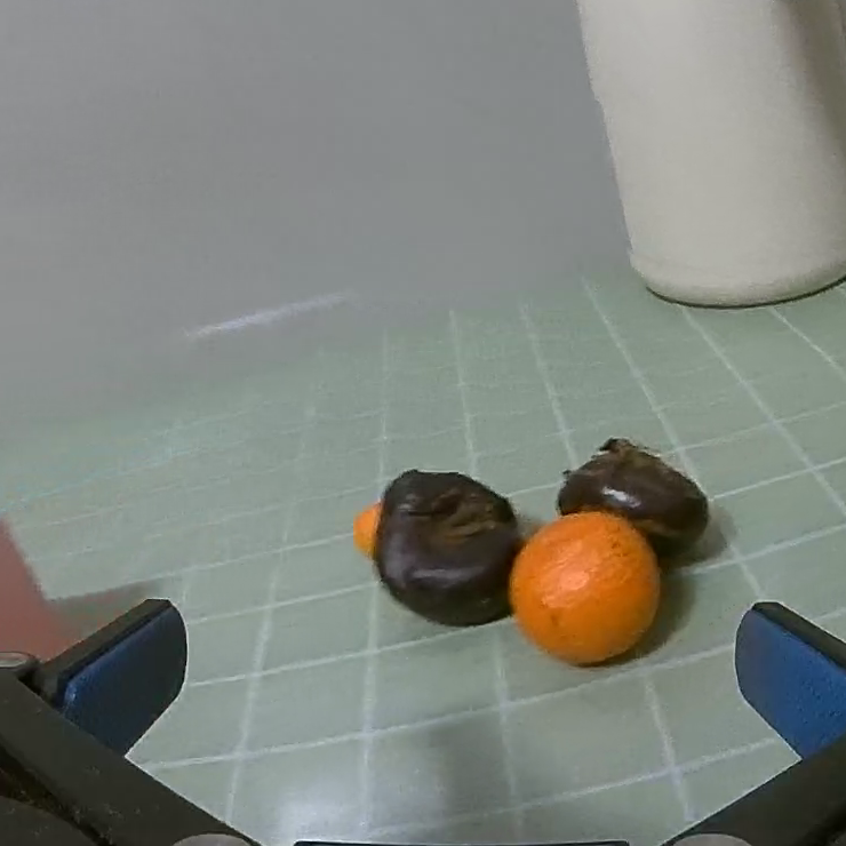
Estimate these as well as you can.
Operator: Measuring x from the photo's centre, increasing to the left, is the round orange tangerine located at (584, 587)'s horizontal error positive or negative?
Robot: negative
Operator: Using pixel coordinates with the origin at the top-left corner, does the round orange tangerine located at (584, 587) have a larger x value than the dark brown wrinkled fruit located at (447, 547)?
Robot: yes
